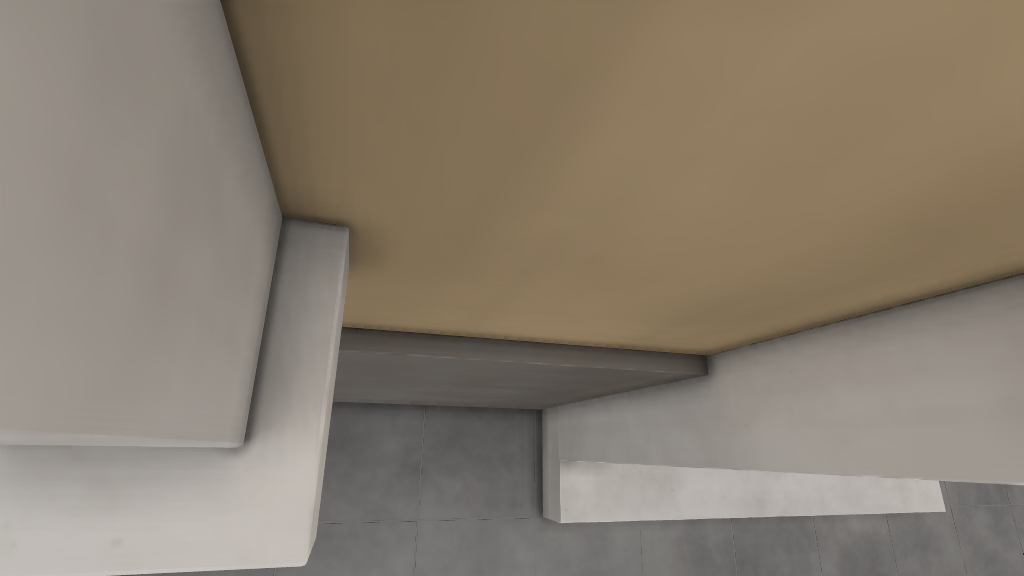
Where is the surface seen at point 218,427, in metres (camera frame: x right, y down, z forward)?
(-0.127, 0.060, 0.216)

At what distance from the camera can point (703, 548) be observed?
138.9 cm

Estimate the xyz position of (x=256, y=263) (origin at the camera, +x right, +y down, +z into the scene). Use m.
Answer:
(-0.131, -0.013, 0.255)

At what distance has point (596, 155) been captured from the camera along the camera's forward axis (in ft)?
0.812

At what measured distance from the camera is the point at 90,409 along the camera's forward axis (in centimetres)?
10.9

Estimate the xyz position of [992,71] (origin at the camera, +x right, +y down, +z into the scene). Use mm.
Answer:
(183, -83, 190)

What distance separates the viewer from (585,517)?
3.927ft

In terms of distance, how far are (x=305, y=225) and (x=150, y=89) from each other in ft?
0.666

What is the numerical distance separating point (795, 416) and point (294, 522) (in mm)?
549

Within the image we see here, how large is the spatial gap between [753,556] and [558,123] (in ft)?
5.296

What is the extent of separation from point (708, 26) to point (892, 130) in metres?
0.119

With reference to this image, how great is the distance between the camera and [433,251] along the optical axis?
369mm

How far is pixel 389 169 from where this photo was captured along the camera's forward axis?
0.860ft

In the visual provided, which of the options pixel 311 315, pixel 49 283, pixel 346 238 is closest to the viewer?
pixel 49 283

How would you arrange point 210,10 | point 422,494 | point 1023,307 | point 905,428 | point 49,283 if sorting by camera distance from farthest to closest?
point 422,494 → point 905,428 → point 1023,307 → point 210,10 → point 49,283

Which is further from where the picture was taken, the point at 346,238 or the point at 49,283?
the point at 346,238

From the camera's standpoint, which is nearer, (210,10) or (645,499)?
(210,10)

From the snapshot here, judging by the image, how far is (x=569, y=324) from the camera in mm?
576

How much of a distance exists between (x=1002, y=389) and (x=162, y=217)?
0.564 metres

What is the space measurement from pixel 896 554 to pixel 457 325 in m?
1.802

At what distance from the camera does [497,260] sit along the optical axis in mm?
385

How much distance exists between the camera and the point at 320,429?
0.287 m

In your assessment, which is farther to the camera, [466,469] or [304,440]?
[466,469]
